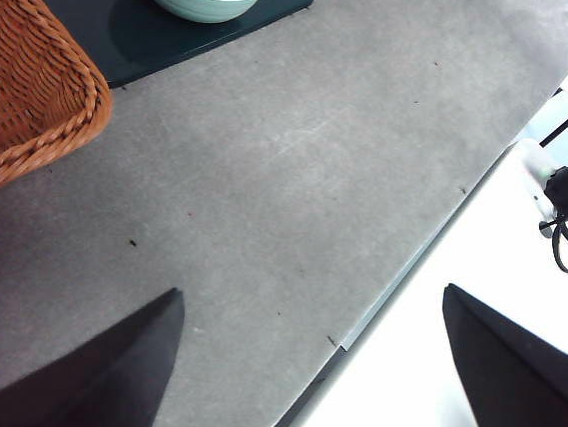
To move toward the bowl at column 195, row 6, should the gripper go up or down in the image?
up
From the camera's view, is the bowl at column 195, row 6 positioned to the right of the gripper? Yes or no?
no
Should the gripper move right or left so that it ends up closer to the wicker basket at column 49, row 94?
left
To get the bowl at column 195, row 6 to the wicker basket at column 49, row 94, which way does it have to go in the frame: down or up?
down
